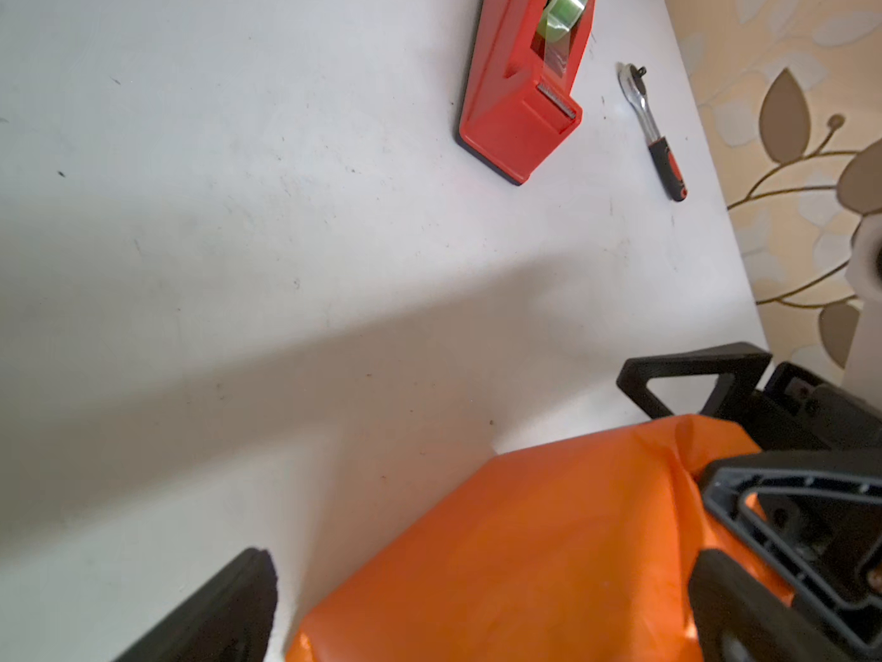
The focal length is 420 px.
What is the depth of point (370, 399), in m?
0.215
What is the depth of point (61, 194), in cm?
15.7
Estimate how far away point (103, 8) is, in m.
0.175
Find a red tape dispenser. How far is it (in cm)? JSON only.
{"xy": [519, 75], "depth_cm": 24.7}
